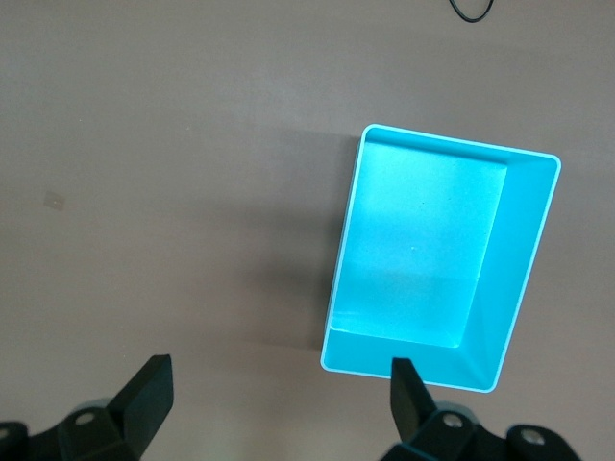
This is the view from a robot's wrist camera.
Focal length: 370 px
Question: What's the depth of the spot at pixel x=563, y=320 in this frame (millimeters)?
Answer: Maybe 588 mm.

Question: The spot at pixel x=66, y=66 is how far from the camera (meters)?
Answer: Roughly 0.51 m.

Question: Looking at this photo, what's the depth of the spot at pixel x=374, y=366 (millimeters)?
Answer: 526 mm or so.

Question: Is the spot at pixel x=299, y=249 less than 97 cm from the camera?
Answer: Yes.

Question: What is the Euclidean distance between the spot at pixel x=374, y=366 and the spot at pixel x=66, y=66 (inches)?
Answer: Roughly 24 in.

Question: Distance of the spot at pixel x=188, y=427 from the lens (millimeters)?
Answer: Its depth is about 623 mm.

